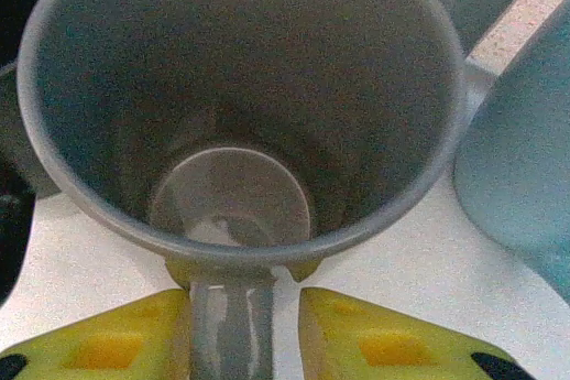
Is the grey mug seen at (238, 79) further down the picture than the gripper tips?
No.

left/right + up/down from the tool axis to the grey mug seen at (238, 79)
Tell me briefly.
I'd say 0.2 centimetres left and 3.4 centimetres up.

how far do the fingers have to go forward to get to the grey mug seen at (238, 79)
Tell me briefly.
The grey mug seen at (238, 79) is 5.7 centimetres ahead.

